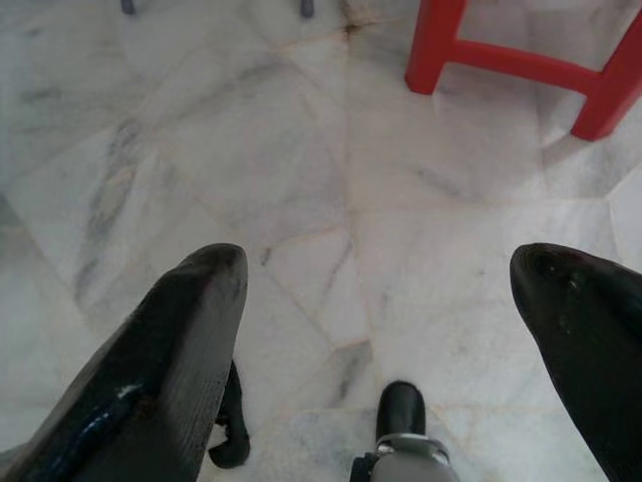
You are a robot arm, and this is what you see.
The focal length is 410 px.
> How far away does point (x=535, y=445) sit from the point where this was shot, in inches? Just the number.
23.9
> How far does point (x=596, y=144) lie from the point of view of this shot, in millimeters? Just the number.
694
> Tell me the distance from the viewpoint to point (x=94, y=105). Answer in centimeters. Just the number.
88.6
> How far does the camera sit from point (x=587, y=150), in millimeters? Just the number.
693
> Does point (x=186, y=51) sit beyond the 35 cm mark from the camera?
Yes
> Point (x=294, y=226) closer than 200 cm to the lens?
Yes
